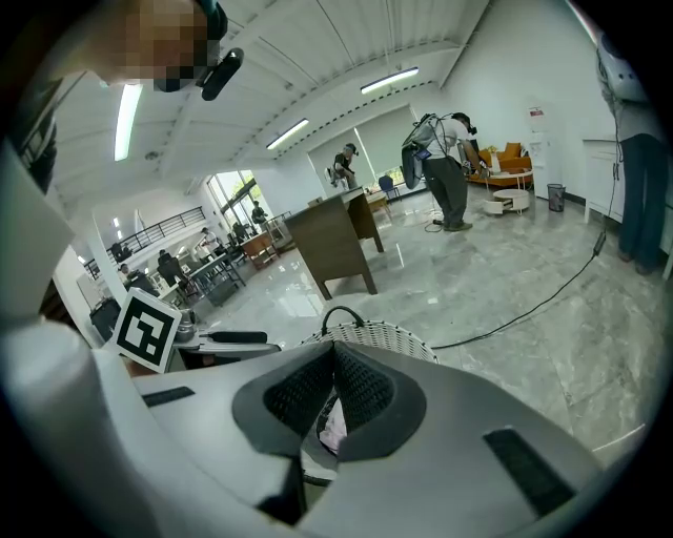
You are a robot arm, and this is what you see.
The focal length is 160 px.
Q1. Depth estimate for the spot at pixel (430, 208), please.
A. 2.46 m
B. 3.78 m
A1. A

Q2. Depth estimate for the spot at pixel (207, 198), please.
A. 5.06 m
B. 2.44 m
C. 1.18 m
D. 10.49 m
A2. A

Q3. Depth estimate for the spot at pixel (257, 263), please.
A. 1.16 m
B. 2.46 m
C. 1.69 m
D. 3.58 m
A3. D

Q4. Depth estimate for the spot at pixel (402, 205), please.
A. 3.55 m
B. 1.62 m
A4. A

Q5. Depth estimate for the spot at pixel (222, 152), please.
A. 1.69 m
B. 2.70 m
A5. B

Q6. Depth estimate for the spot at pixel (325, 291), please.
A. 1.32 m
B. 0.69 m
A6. A

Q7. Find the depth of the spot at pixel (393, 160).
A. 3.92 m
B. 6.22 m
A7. A

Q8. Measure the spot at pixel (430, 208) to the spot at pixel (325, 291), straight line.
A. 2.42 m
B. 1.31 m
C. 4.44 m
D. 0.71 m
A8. A

